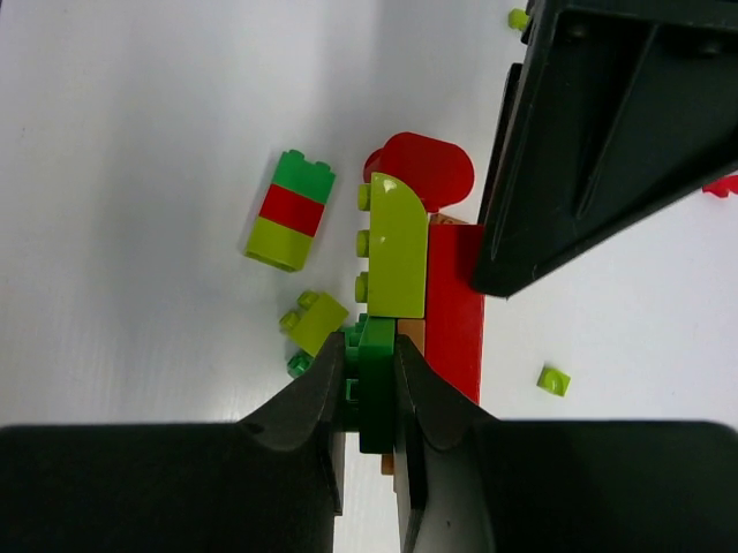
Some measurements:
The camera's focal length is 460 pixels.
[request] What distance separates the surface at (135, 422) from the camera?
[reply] 23.9 cm
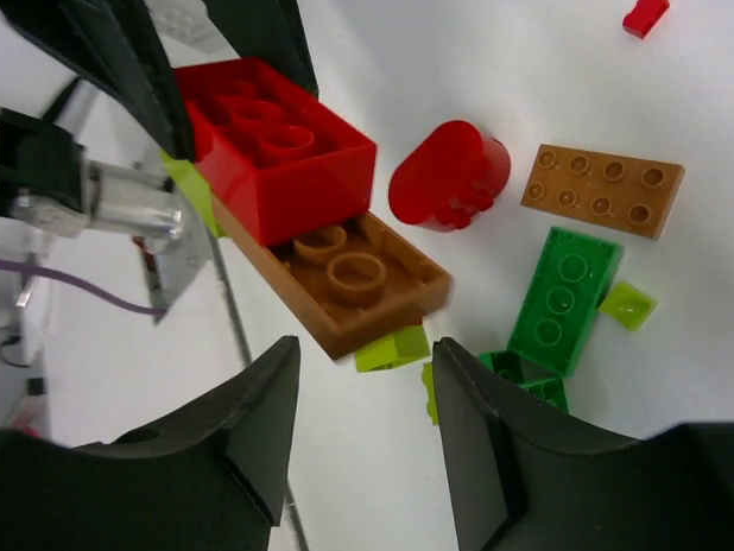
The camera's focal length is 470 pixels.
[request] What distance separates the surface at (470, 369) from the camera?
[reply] 11.1 cm
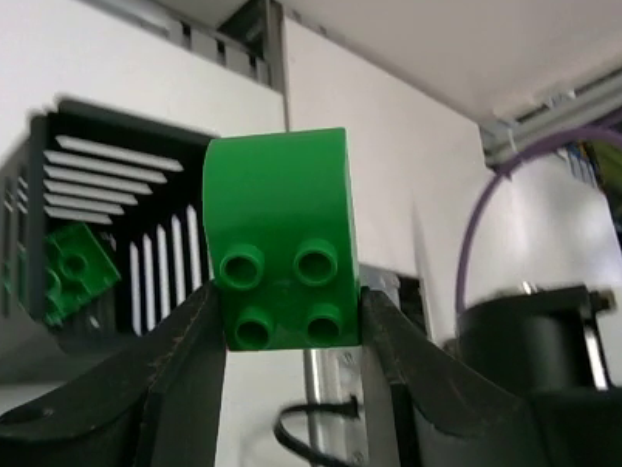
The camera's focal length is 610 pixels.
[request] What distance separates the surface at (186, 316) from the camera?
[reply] 12.2 cm
